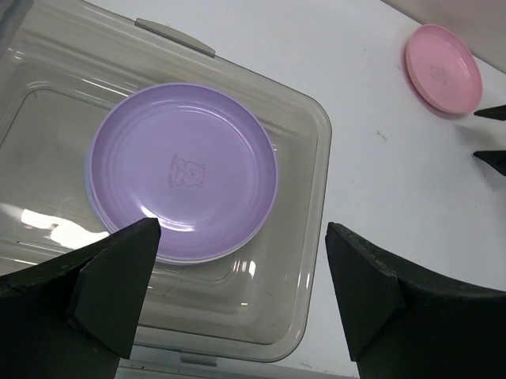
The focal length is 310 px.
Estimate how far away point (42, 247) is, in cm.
32.6
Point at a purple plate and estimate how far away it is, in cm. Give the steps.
Pixel: (179, 155)
Edge pixels: (102, 124), (265, 220)
Apparent size = √((265 − 102)² + (220 − 124)²) = 189 px
Physical size ≈ 19.8 cm
Depth = focal length × physical size / apparent size = 310 × 19.8 / 189 = 32.5 cm
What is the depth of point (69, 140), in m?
0.360
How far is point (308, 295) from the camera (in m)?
0.326
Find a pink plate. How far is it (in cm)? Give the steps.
Pixel: (443, 71)
Edge pixels: (411, 38), (477, 104)
Apparent size = √((477 − 411)² + (104 − 38)²) = 93 px
Physical size ≈ 19.6 cm
Depth = focal length × physical size / apparent size = 310 × 19.6 / 93 = 65.3 cm
